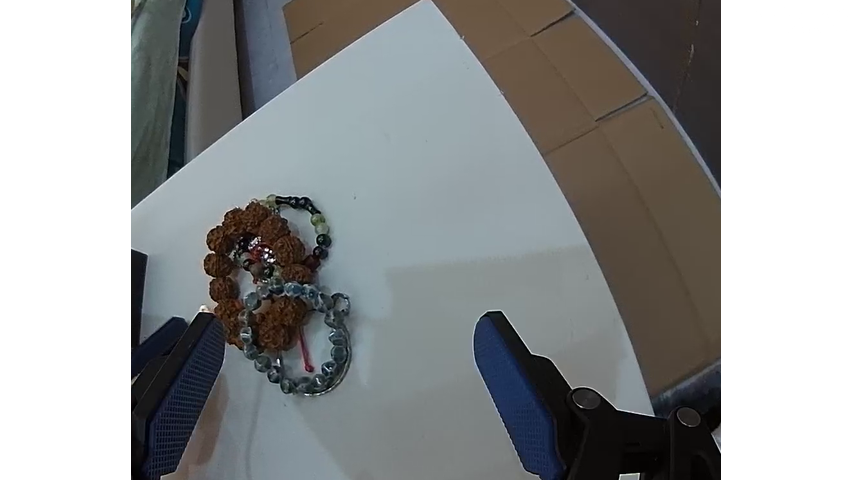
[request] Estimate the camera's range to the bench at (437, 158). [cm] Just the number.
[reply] 21.4
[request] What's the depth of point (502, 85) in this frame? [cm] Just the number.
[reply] 72.0
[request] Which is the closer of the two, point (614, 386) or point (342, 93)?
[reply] point (614, 386)
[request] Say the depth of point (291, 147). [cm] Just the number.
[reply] 26.1
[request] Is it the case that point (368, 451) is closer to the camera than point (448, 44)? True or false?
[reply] True.
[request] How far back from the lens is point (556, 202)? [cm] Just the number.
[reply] 18.1
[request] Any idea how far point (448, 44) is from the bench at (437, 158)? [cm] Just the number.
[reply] 8.3
